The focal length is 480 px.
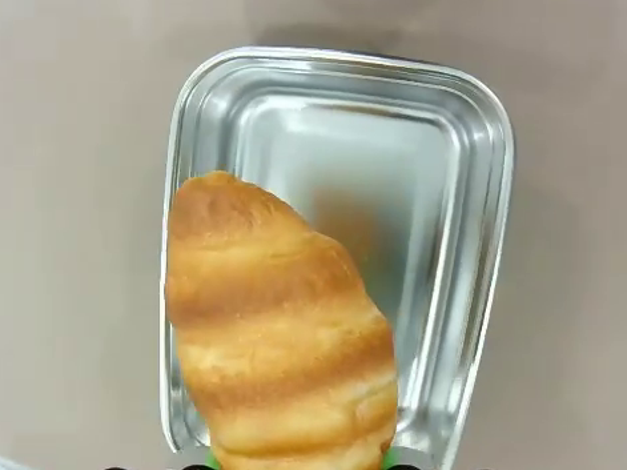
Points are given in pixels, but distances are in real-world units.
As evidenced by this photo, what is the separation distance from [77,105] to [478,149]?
206mm

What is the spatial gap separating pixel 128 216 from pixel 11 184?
3.47 inches

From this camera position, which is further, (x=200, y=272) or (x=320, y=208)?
(x=320, y=208)

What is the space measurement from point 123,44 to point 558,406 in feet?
1.004

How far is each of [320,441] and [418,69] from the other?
0.125 metres

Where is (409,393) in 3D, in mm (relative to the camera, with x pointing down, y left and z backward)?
(79, -48, -231)

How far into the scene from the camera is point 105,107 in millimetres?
235

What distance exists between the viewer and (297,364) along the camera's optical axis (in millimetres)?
94

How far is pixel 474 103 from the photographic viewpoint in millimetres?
168

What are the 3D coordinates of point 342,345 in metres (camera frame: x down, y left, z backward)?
(0.023, -0.006, -0.097)

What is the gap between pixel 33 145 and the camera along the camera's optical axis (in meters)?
0.246

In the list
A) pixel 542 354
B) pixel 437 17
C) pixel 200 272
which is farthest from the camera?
pixel 542 354

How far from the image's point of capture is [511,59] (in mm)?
203

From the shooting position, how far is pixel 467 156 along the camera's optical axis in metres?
0.204

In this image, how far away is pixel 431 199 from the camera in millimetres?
216

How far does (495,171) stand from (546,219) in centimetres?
6.8

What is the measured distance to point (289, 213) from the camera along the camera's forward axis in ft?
0.343

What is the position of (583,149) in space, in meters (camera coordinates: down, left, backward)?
(-0.043, -0.130, -0.205)

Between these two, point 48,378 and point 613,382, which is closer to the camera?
point 613,382

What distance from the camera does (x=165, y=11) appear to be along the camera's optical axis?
0.221 metres

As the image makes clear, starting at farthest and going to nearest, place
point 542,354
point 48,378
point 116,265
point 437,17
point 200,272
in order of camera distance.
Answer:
1. point 48,378
2. point 116,265
3. point 542,354
4. point 437,17
5. point 200,272

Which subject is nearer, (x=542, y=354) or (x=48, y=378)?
(x=542, y=354)

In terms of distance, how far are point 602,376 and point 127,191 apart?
278 millimetres
